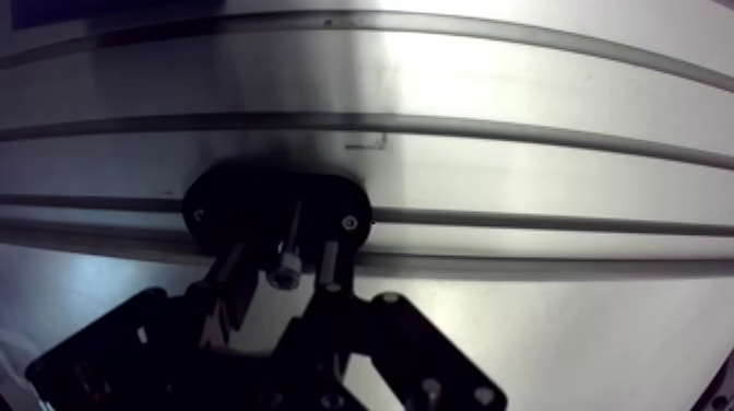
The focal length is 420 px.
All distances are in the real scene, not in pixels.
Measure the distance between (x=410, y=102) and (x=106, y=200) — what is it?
0.192 meters

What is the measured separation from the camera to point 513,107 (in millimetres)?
192

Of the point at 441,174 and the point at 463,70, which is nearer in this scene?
the point at 463,70

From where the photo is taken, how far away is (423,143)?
0.668 ft

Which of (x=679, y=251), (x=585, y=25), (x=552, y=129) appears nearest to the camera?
(x=585, y=25)

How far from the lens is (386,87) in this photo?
0.191 meters

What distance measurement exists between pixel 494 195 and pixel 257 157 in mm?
126

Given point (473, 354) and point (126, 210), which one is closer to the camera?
point (126, 210)

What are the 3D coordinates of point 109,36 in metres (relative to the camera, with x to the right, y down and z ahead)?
(-0.137, -0.098, 0.181)

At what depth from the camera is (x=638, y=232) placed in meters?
0.221

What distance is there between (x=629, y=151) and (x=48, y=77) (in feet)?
1.128

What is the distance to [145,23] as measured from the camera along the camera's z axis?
0.584 feet

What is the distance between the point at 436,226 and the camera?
0.739 feet

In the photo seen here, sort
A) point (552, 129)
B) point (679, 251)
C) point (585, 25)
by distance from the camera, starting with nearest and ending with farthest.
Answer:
point (585, 25) < point (552, 129) < point (679, 251)

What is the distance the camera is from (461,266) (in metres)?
0.231

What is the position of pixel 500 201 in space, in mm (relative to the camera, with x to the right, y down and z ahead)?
(74, -8, 216)

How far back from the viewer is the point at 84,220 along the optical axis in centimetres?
23.5

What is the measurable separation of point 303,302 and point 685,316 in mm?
275

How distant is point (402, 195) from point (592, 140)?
109mm

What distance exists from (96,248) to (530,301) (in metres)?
0.276

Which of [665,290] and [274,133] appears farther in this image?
[665,290]

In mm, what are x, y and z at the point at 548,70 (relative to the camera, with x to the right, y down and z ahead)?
(91, -72, 182)

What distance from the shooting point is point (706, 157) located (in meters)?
0.196
